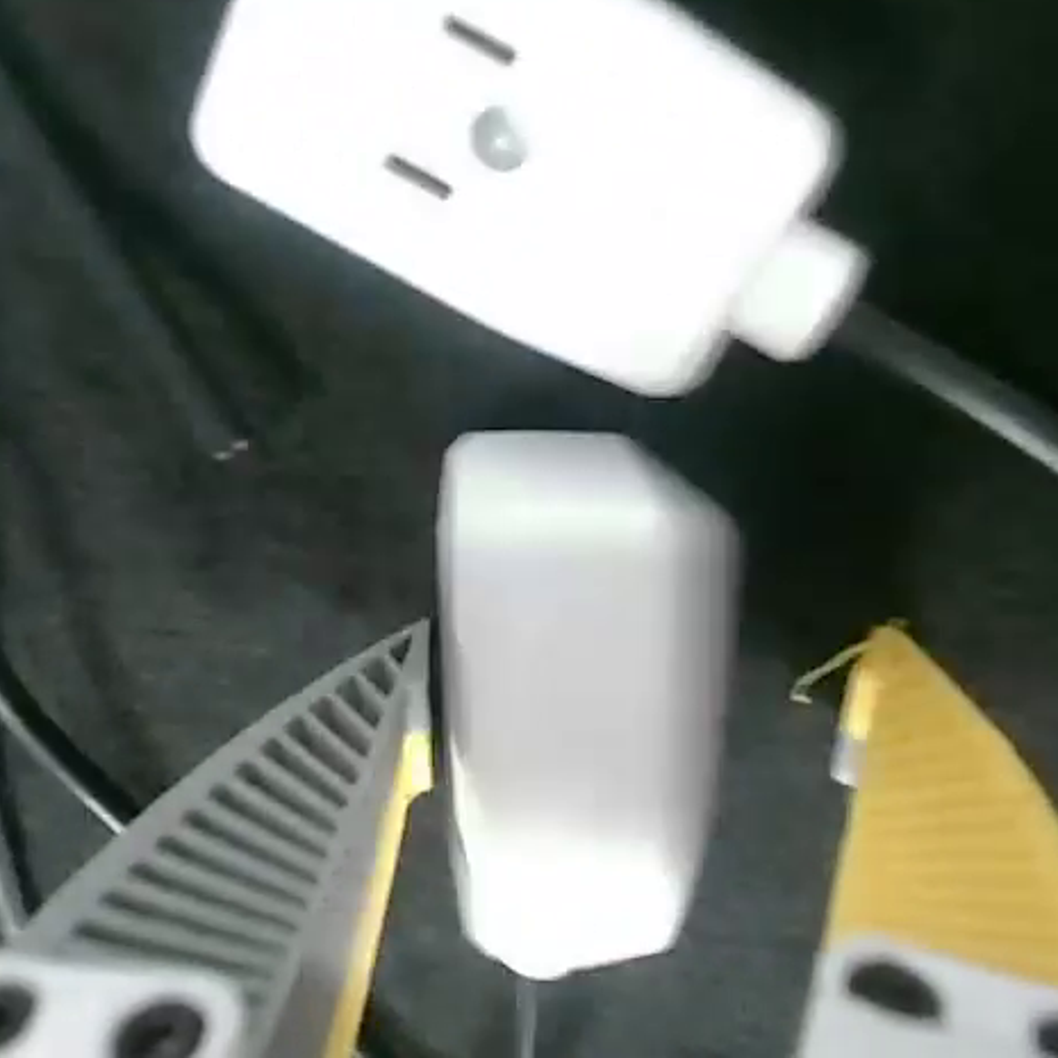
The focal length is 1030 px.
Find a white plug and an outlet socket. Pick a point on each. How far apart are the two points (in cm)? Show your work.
White plug: pixel (579, 695), depth ≈ 11.7 cm
Outlet socket: pixel (510, 158), depth ≈ 10.1 cm
Offset across the image ≈ 5.6 cm
Depth offset = 11.7 − 10.1 = 1.6 cm
Straight-line distance = √(offset across the image² + depth offset²) = √(5.6² + 1.6²) = 5.8 cm
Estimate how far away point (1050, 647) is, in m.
0.126
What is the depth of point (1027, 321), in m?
0.116
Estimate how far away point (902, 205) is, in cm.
11.5
